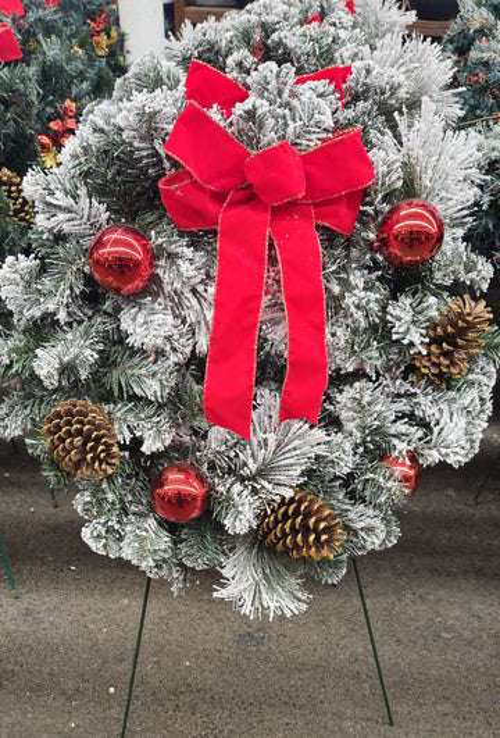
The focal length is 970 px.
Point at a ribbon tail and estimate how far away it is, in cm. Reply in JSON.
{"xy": [236, 313], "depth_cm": 109.9}
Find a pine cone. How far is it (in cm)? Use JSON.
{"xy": [453, 341], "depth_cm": 119.8}
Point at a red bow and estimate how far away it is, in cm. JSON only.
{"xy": [243, 248], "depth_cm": 110.6}
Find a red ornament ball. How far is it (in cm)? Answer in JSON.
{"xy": [121, 259], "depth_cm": 110.9}
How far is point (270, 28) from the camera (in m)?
1.276
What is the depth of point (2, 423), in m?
1.247
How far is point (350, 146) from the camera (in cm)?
109.2
